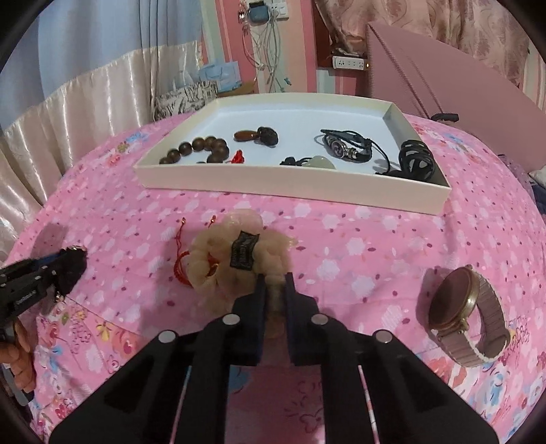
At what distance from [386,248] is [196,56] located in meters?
1.165

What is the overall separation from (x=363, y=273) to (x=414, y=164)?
0.368ft

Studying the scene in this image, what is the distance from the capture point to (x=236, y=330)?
0.070m

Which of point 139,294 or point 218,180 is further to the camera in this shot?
point 218,180

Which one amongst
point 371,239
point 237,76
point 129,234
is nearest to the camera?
point 371,239

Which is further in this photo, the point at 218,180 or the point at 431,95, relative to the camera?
the point at 431,95

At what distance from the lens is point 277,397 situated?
0.271ft

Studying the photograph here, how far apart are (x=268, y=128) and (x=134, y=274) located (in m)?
0.219

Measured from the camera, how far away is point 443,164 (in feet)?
0.625

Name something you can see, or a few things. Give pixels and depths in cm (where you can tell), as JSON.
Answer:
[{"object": "red string", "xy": [178, 265]}, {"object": "black scrunchie", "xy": [73, 268]}, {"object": "bead bracelet", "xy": [201, 149]}, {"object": "wristwatch", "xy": [468, 314]}, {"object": "white tray", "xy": [290, 186], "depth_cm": 17.5}, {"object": "cream fluffy scrunchie", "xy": [232, 260], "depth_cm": 12.5}]

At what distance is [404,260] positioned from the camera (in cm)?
13.1

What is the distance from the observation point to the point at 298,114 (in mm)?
316

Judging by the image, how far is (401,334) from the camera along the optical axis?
97mm

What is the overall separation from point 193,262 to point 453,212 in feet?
0.742

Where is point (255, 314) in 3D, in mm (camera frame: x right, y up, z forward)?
(-7, -36, 78)

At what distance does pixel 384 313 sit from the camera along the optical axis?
108 mm

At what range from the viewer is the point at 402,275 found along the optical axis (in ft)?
0.404

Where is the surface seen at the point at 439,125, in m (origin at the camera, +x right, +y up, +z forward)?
(0.336, 0.199, 0.291)
